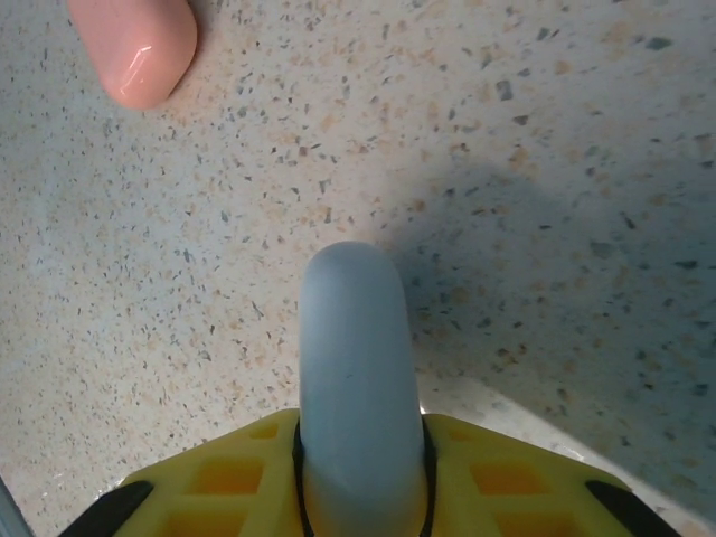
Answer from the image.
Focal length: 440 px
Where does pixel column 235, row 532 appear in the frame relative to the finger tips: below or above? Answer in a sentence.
In the frame, pixel column 235, row 532 is below the finger tips.
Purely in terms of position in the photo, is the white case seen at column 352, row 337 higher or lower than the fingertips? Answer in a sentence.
In the photo, the white case seen at column 352, row 337 appears higher than the fingertips.
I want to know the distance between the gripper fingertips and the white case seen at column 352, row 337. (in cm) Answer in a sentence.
Measured at the fingertips, my distance to the white case seen at column 352, row 337 is 3.0 cm.
